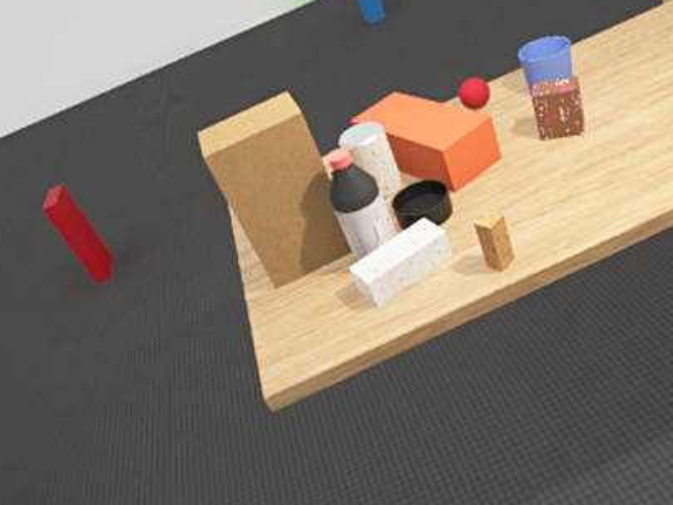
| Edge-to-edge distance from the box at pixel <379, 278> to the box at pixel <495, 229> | 5.9cm |
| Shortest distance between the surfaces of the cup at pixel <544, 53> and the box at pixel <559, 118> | 9.2cm |
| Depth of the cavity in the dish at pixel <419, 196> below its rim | 2.5cm |
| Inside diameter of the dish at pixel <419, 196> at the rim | 8.3cm |
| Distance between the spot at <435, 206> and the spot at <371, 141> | 15.3cm |
